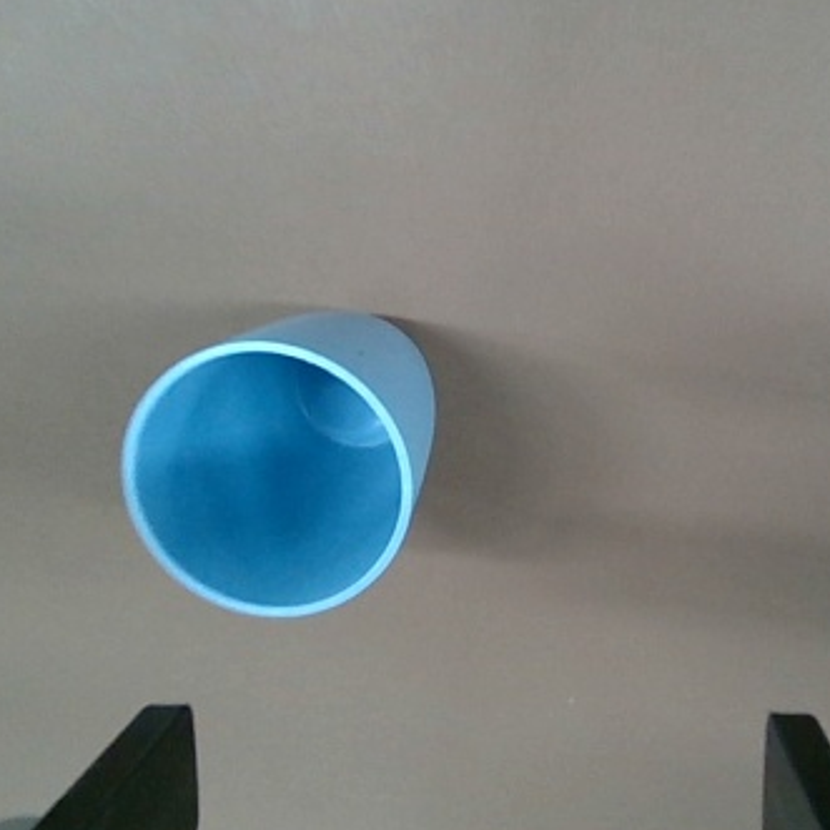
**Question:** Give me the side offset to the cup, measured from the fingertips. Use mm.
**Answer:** left 85 millimeters

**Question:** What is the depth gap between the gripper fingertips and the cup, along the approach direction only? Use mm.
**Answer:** ~183 millimeters

